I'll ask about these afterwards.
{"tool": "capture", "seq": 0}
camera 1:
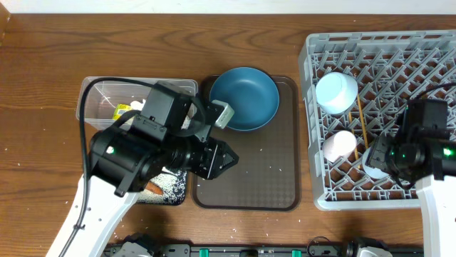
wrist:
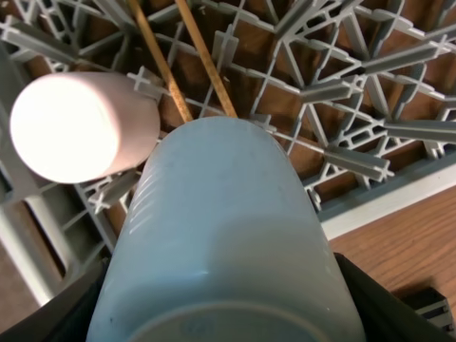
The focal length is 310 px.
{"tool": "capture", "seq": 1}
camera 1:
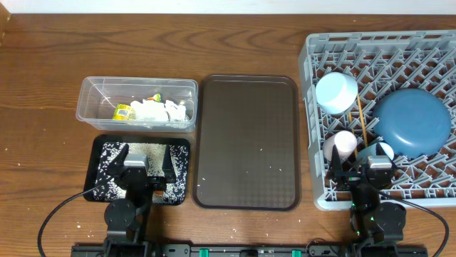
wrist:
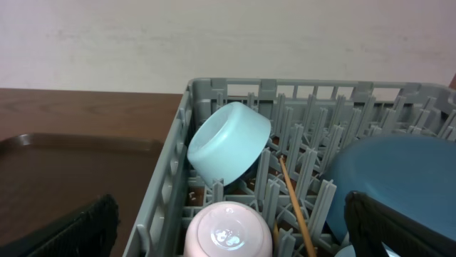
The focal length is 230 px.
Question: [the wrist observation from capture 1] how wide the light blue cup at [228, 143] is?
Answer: approx. 0.101 meters

